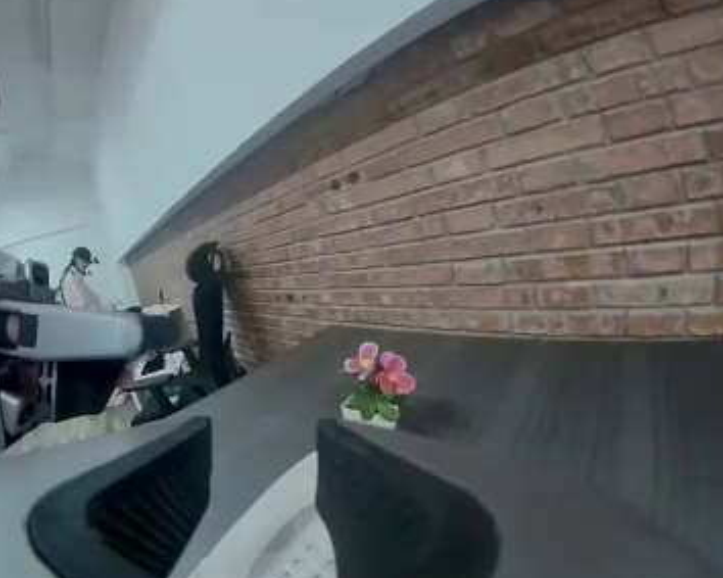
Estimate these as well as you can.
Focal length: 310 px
Q: Please tell me the depth of the spot at pixel (1, 233) as seen from the camera.
A: About 2160mm
Q: I'd like the distance from the camera to the spot at pixel (264, 7).
A: About 596mm
Q: If I'm looking through this camera, how far away is the spot at pixel (527, 403)?
A: About 486mm
Q: how far between the spot at pixel (148, 109) and the spot at pixel (466, 358)
A: About 1810mm
Q: What depth would a depth sensor at the camera report for the spot at pixel (148, 109)?
A: About 1211mm
Q: What's the distance from my viewpoint to the spot at pixel (466, 358)?
A: About 670mm
Q: Depth of the spot at pixel (21, 78) from the viewer?
A: About 1161mm
Q: Guess how far the spot at pixel (401, 223) is from the lens.
A: About 795mm
